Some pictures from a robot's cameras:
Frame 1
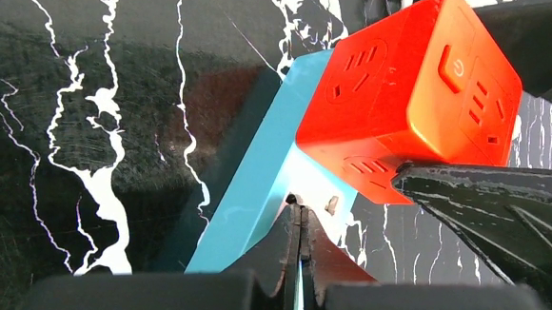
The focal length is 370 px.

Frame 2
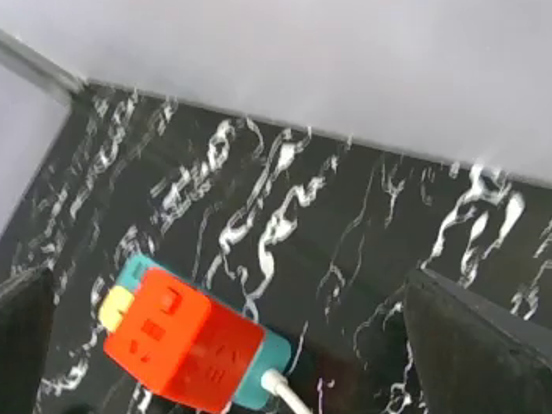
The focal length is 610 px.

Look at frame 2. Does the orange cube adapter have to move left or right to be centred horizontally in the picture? right
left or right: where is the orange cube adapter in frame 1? right
